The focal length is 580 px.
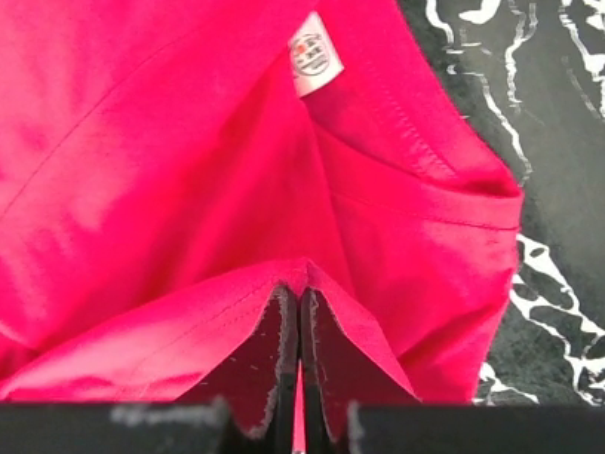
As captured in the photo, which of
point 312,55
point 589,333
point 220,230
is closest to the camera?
point 312,55

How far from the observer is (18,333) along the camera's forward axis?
25.1cm

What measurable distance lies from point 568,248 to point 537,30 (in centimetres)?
9.5

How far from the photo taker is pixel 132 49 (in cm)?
21.8

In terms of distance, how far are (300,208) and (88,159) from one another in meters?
0.09

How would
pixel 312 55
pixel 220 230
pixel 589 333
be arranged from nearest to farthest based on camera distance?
pixel 312 55 < pixel 220 230 < pixel 589 333

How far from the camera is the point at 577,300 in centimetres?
26.4

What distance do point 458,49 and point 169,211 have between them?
0.433ft

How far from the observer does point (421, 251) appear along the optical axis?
243mm

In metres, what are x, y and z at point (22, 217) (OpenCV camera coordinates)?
(-0.117, -0.004, 0.242)

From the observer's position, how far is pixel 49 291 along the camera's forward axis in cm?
24.7

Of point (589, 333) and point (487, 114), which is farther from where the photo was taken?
point (589, 333)

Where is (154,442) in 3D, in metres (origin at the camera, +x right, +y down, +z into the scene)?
(-0.008, 0.012, 0.033)

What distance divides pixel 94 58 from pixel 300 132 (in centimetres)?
8.4

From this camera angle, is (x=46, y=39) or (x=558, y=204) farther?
(x=558, y=204)

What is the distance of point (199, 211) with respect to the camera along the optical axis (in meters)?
0.24

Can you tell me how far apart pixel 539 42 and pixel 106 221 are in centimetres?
18.7

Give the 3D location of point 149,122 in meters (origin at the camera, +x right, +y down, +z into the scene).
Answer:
(-0.059, -0.040, 0.222)

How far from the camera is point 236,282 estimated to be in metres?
0.22

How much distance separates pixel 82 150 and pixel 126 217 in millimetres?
32

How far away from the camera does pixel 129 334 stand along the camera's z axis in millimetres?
231

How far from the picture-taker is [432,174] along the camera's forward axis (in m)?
0.23
